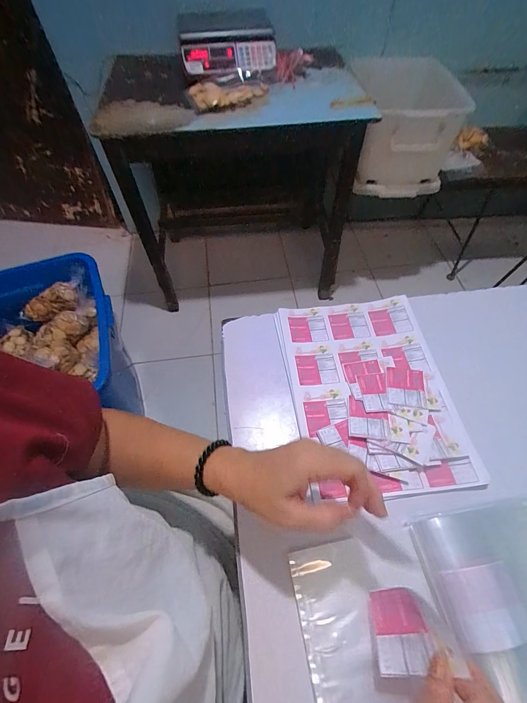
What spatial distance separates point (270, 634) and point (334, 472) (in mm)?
192

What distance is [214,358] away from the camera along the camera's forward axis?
139.3cm

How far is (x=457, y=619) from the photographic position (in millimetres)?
300

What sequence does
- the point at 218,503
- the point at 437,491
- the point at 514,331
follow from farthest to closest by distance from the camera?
the point at 514,331, the point at 218,503, the point at 437,491

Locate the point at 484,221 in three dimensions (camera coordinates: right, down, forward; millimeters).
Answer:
(1077, -634, 1619)

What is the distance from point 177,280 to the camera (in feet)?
5.716

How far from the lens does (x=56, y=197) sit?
1772 mm

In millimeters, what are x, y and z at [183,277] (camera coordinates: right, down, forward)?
(-418, -390, 1740)

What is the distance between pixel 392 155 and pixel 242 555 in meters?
1.208

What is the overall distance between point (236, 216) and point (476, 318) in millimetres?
1196

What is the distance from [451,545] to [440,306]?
0.367m

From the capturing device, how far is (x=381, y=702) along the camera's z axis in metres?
0.294

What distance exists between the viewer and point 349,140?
100.8cm

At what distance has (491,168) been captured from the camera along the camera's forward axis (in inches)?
54.53

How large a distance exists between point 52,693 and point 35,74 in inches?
77.99

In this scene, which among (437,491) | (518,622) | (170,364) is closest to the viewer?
(518,622)

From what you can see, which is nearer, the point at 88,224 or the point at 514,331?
the point at 514,331

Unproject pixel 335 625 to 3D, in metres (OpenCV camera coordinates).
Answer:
(0.070, 0.266, 0.323)

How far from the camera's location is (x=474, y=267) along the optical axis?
1736 mm

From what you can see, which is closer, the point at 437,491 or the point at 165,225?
the point at 437,491

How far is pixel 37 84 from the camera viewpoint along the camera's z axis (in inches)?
55.51

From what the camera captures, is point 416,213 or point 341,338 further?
point 416,213

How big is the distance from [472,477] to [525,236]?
1.779m
